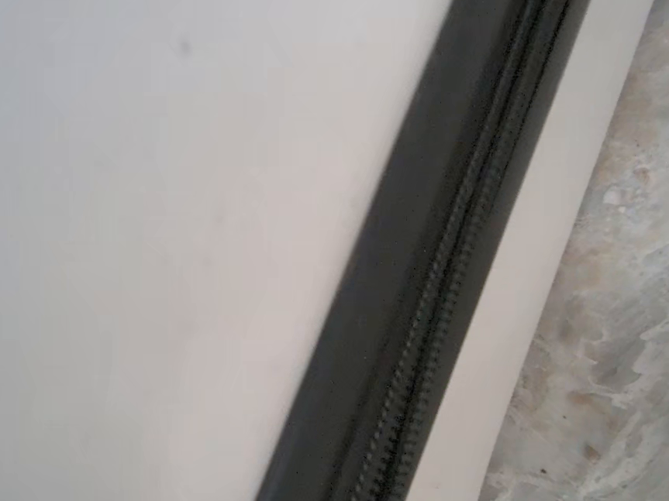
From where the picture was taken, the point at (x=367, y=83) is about 7.5 cm away.
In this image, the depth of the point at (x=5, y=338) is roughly 5.1 cm.
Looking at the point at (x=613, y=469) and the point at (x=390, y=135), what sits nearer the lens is the point at (x=390, y=135).
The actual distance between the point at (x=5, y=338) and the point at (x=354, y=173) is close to 4.5 cm.
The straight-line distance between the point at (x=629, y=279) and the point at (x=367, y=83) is 14.9 cm.
